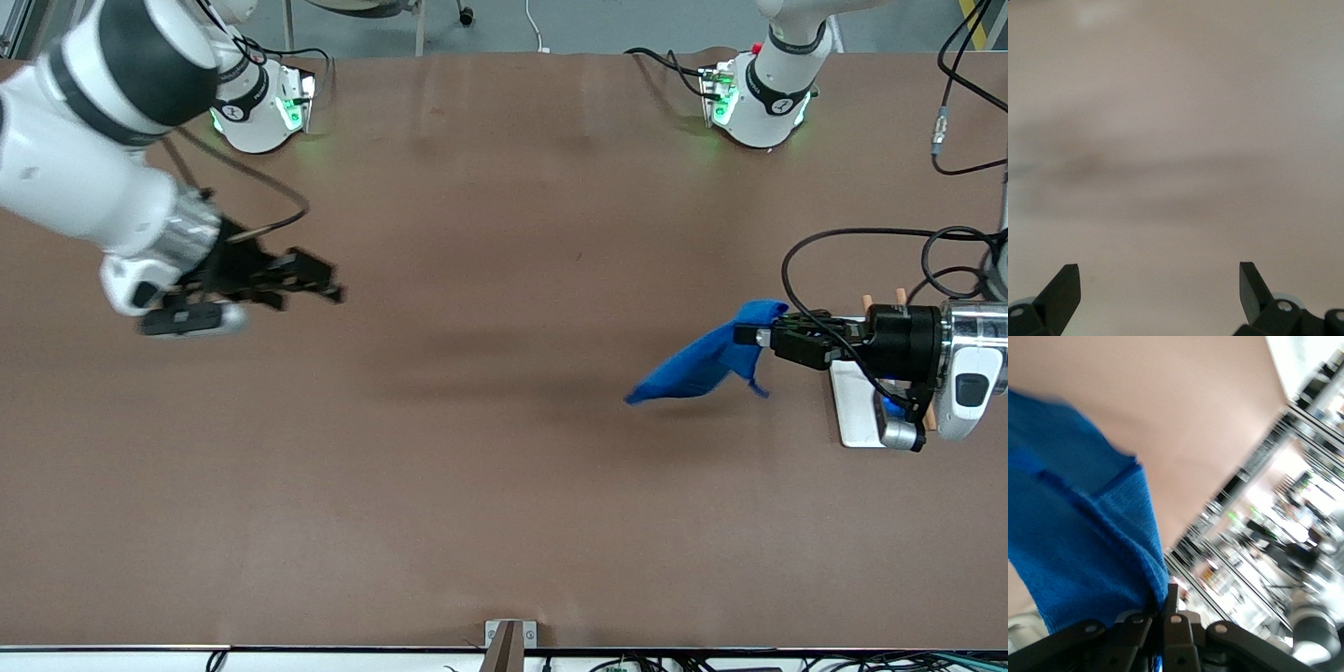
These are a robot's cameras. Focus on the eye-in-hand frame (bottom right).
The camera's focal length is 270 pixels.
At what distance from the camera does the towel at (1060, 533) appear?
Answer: 5.9 inches
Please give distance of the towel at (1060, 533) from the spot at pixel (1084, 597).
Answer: 1.6 inches
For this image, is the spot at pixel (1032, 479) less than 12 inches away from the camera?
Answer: Yes
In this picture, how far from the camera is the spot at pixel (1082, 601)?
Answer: 5.1 inches
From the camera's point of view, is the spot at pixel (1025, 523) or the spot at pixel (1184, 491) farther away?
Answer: The spot at pixel (1184, 491)
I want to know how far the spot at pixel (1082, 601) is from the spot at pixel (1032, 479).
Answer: 5.0 inches
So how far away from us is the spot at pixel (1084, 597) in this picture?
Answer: 5.1 inches
